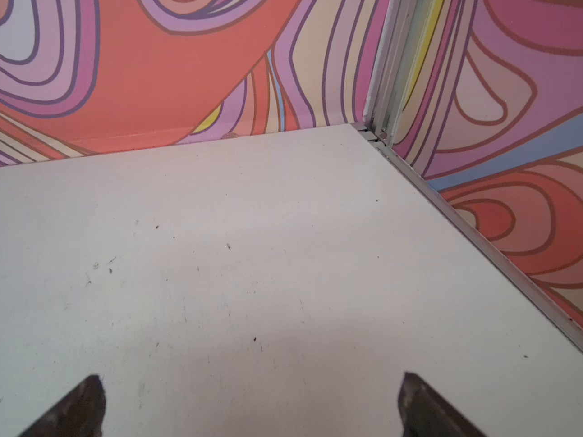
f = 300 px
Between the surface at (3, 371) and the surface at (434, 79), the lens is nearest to the surface at (3, 371).
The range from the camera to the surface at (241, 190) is 32 centimetres.
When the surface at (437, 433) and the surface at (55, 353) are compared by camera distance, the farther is the surface at (55, 353).
